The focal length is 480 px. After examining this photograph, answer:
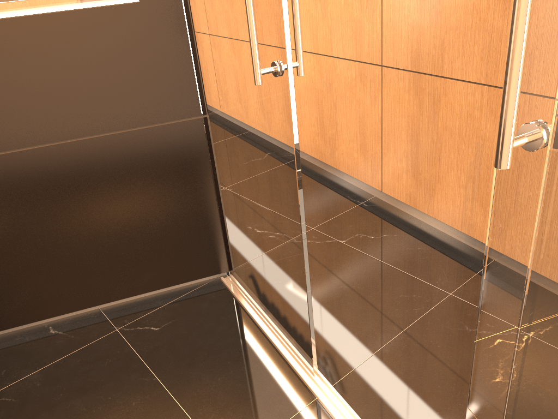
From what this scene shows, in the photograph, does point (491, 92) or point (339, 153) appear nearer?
point (491, 92)

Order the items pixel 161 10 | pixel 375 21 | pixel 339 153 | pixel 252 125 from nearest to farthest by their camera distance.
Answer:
pixel 252 125 < pixel 161 10 < pixel 375 21 < pixel 339 153

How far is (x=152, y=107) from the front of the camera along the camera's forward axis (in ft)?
7.16

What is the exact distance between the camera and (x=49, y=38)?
195 cm

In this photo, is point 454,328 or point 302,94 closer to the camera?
point 454,328

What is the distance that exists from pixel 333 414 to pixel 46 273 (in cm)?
151

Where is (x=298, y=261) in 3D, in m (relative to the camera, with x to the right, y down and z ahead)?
(0.07, 0.19, 1.77)

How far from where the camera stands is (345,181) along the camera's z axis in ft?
12.2

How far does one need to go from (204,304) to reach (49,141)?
108 cm

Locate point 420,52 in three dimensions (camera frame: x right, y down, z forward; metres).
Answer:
(0.75, -0.84, 2.58)

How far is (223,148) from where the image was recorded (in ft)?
6.99

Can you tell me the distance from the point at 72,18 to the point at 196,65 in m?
0.52

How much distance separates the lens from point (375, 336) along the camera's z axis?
2185mm

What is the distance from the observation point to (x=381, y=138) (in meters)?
3.09

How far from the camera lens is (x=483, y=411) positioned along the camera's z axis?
110 cm

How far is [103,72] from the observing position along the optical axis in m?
2.06

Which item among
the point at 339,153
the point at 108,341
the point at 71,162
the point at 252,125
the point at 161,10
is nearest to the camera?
the point at 252,125

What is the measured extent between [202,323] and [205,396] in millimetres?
461

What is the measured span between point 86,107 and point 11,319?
1.13 meters

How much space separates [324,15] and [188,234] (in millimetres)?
1781

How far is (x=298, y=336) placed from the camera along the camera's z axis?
6.56 ft

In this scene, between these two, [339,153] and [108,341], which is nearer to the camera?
[108,341]

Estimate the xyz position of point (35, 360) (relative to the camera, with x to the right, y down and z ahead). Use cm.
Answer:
(-114, 71, 226)
